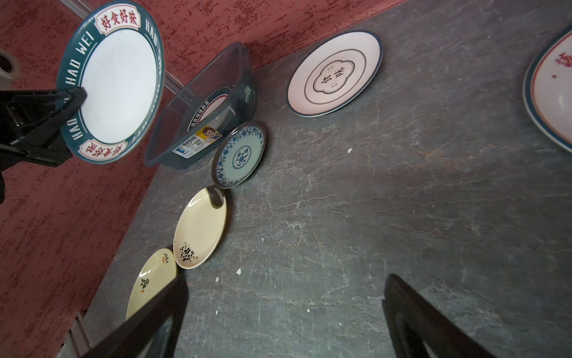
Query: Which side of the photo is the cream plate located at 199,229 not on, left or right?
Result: right
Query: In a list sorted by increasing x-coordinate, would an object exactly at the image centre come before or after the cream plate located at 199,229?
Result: after
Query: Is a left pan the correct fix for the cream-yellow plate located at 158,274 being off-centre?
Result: yes
